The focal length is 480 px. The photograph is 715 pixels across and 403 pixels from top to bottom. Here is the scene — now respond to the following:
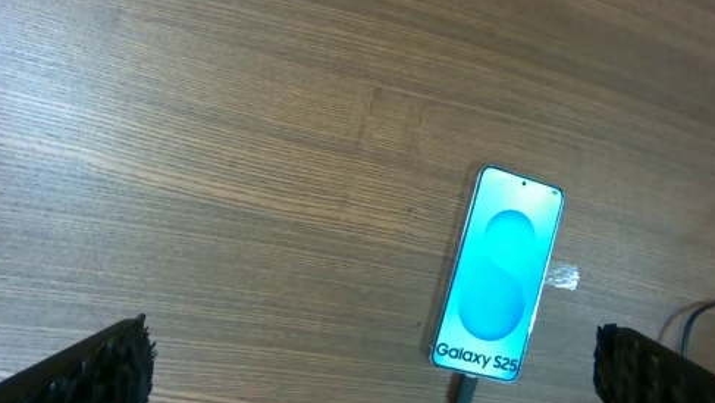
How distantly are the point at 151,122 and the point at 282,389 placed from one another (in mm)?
190

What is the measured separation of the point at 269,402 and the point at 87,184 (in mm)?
178

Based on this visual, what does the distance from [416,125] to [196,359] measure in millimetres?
211

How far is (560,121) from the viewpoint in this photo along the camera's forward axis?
35.5 cm

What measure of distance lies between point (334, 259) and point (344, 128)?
89 millimetres

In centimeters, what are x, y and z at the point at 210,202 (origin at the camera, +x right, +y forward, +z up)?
(-9.3, 30.8, 0.0)

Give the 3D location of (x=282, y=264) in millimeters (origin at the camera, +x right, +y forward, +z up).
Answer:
(-49, 318, -41)

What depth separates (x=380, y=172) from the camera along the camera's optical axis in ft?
1.079

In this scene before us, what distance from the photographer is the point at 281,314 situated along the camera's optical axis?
0.319 m

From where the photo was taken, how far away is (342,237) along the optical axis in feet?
1.066

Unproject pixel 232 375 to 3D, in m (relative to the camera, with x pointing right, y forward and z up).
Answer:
(-0.080, 0.314, -0.111)

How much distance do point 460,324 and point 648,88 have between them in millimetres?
244

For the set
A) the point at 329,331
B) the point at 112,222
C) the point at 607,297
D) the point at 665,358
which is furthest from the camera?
the point at 607,297

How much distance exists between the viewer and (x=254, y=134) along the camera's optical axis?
31.2 cm

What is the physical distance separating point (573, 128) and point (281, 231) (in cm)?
23.3

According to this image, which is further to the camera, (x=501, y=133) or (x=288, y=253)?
(x=501, y=133)

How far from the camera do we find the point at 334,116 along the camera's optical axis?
32.2 cm

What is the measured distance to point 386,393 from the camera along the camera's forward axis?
0.334 meters

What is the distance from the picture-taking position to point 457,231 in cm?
34.0

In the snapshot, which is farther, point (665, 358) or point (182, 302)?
point (182, 302)

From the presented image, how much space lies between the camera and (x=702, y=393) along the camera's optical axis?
67mm

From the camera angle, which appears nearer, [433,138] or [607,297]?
[433,138]

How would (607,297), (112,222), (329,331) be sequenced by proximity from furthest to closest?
(607,297), (329,331), (112,222)
